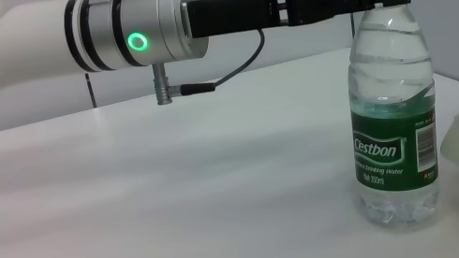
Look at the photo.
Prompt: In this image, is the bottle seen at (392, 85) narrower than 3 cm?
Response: Nope

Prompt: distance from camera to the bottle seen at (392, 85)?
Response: Close to 37.9 cm.

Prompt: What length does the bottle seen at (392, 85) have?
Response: Around 15.6 cm long.

